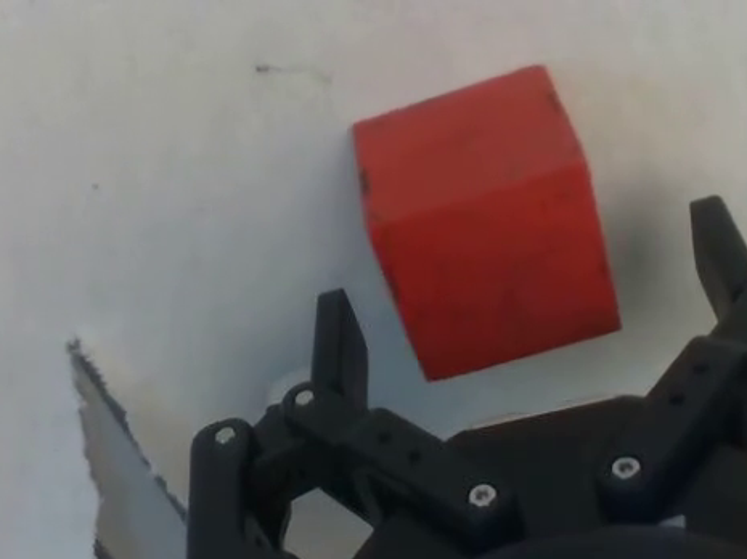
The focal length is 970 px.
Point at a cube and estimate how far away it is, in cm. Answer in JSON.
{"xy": [485, 219], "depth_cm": 20.8}
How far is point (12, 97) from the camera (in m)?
0.23
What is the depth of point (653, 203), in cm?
26.7
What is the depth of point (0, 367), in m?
0.29
